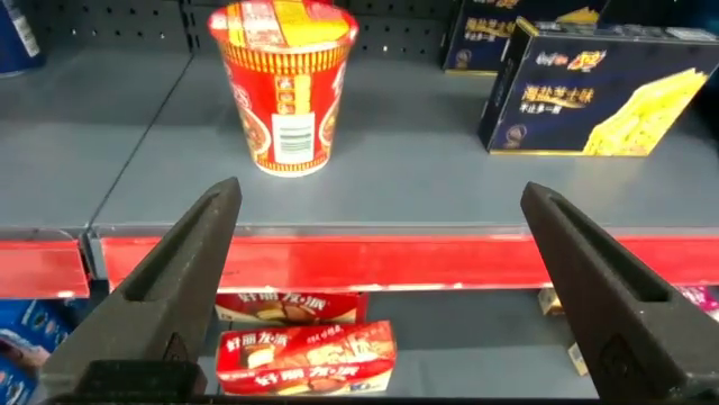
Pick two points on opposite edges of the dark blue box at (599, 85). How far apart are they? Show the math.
Physical size ≈ 11.4 cm
Endpoints: (596, 156), (602, 24)
Size in the image = √((602 − 596)² + (156 − 24)²) = 132 px
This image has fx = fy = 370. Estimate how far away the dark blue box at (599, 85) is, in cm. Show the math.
Depth = focal length × physical size ÷ size in the image = 370 × 11.4 ÷ 132 = 32.0 cm
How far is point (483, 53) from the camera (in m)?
0.46
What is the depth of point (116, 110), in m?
0.34
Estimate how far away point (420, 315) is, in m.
0.64
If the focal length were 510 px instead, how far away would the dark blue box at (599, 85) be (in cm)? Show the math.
Depth = focal length × physical size ÷ size in the image = 510 × 11.4 ÷ 132 = 44.0 cm
